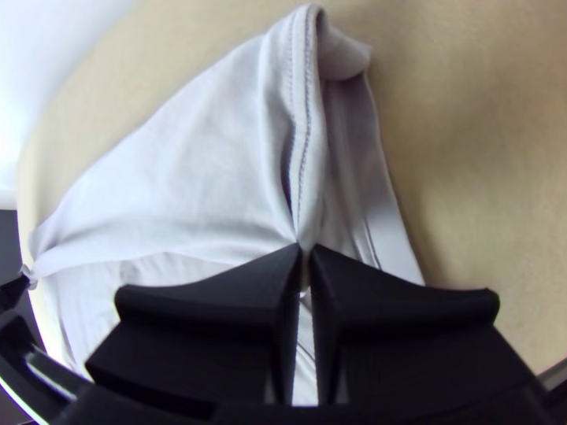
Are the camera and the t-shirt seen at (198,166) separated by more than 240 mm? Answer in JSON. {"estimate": false}
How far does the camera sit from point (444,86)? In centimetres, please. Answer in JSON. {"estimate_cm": 10.9}
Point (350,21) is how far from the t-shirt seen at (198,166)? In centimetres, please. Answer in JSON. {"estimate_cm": 12.5}
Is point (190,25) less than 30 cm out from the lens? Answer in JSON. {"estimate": true}
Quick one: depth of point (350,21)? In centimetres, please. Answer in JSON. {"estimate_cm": 12.5}
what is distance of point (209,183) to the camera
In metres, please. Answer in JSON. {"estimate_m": 0.152}
